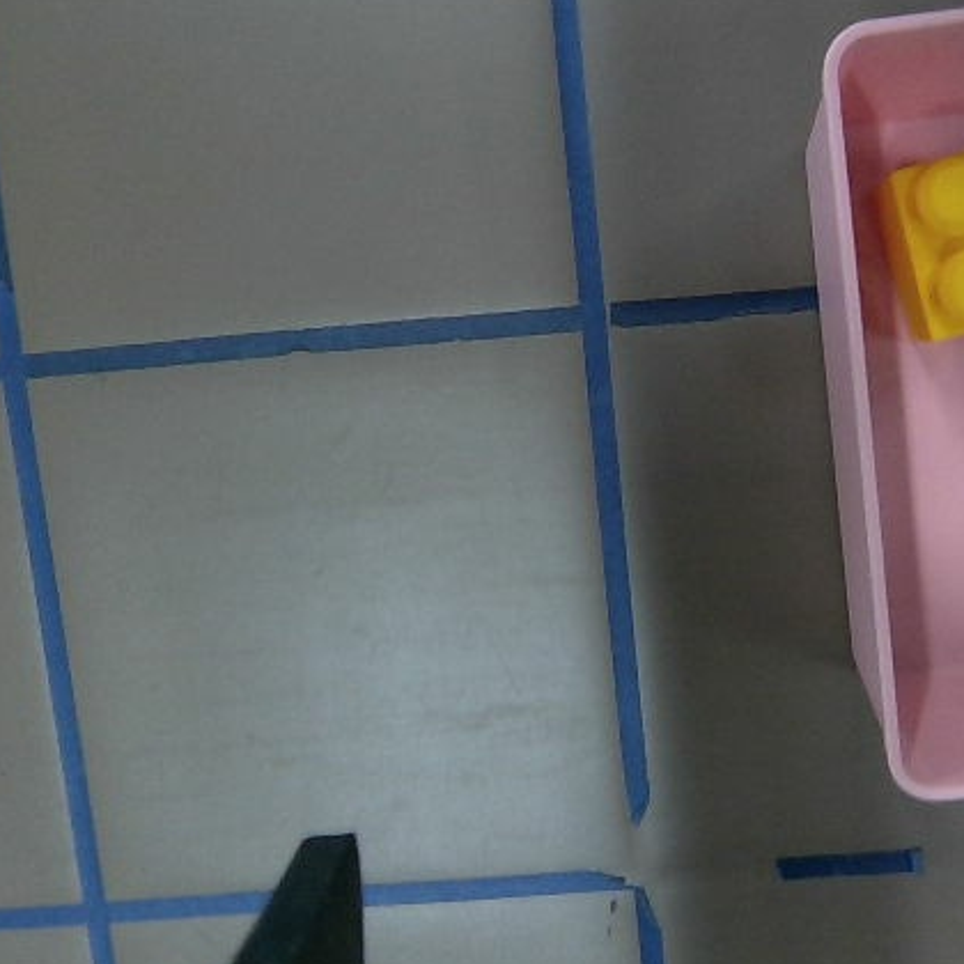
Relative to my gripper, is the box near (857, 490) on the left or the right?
right
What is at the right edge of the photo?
A pink plastic container
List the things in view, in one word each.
Bin, brick, tape, table, gripper
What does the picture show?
A pale surface marked with a grid of blue tape, with a pink container holding a yellow toy brick at the right and a dark pointed shape at the bottom.
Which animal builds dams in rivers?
Beavers build dams in rivers.
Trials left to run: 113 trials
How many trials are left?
There are 113 trials left to run.
